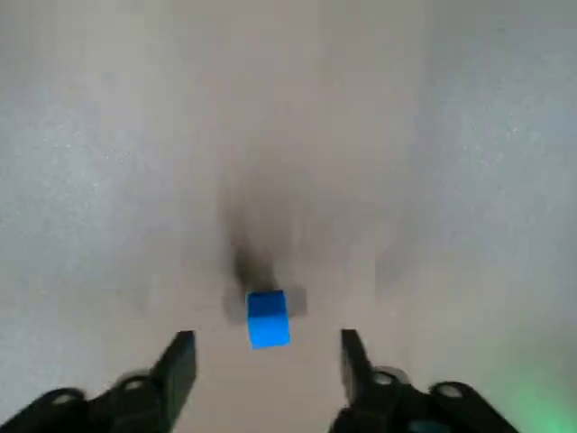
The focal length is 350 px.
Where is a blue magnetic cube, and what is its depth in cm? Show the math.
Pixel: (267, 319)
Edges: (264, 291), (271, 346)
Size in the image = sqrt((271 - 264)^2 + (346 - 291)^2) = 55 px
True size: about 2.7 cm
Distance = focal length * true size / size in the image = 350 * 2.7 / 55 = 17.2 cm
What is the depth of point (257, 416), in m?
0.22
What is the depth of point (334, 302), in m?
0.19
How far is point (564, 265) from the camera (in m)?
0.19
